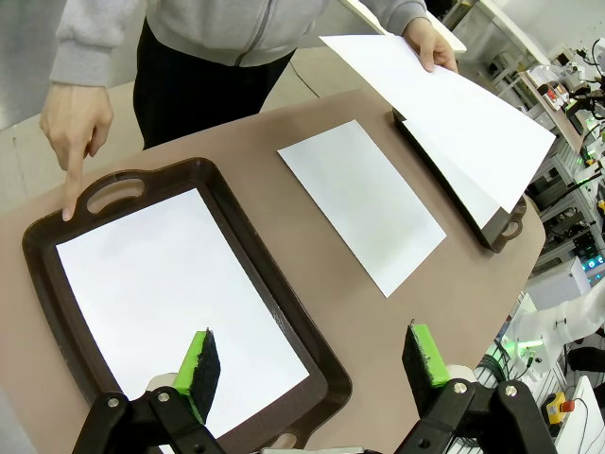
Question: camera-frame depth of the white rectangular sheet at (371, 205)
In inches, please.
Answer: 22.9 in

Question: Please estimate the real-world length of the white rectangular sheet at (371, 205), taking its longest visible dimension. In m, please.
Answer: 0.291 m

